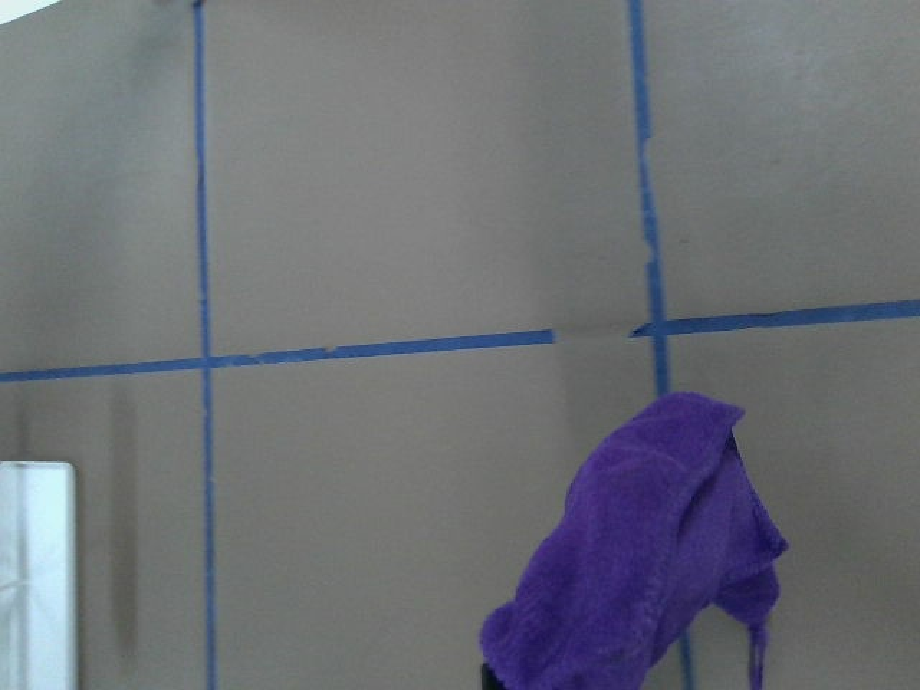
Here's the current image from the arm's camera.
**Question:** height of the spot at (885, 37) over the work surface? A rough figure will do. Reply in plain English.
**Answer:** Its height is 0 inches.

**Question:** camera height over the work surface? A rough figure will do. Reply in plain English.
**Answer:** The camera is at 18 inches.

